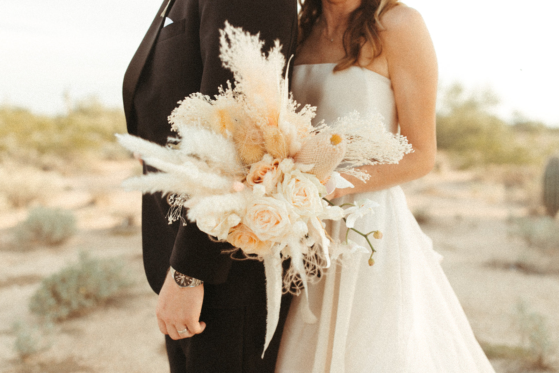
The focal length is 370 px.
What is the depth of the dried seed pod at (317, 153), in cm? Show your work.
Edge pixels: (338, 134), (308, 172)
Physical size ~ 10.5 cm
Apparent size = sqrt((338 - 308)**2 + (172 - 134)**2) = 48 px
Depth = focal length * physical size / apparent size = 370 * 10.5 / 48 = 80.9 cm
